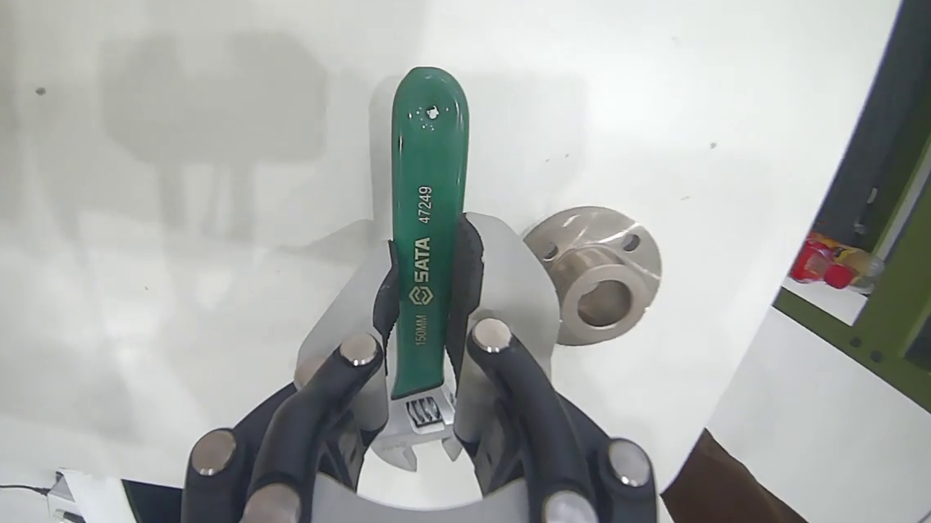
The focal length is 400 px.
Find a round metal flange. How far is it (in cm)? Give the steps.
Position in the image: (600, 259)
Opposite edges: (578, 207), (621, 334)
Apparent size = √((621 - 578)² + (334 - 207)²) = 134 px
True size ≈ 4.8 cm
Distance = focal length · true size / apparent size = 400 · 4.8 / 134 = 14.3 cm
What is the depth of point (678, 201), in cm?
14.2
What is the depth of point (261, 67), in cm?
12.7
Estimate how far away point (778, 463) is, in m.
1.07
